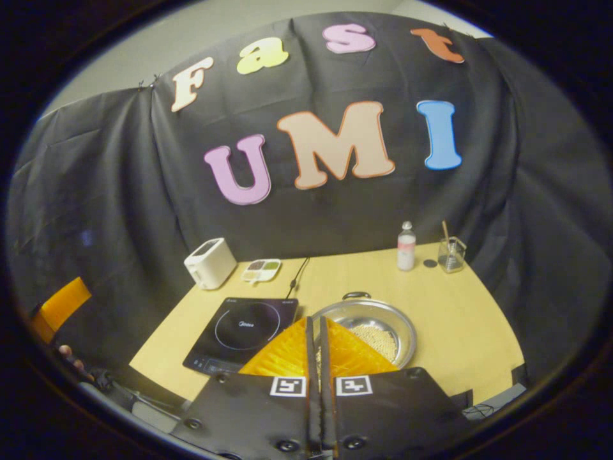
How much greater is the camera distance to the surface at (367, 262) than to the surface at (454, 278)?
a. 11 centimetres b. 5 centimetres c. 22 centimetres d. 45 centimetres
c. 22 centimetres
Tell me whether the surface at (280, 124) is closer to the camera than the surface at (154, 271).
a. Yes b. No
a. Yes
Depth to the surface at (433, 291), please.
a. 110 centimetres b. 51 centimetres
b. 51 centimetres
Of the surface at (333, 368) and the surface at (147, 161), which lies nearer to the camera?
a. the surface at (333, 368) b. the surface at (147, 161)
a. the surface at (333, 368)
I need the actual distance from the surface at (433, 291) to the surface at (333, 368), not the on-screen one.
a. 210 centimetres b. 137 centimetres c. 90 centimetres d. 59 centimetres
d. 59 centimetres
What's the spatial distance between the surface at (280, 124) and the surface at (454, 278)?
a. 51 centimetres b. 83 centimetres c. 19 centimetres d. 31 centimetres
b. 83 centimetres
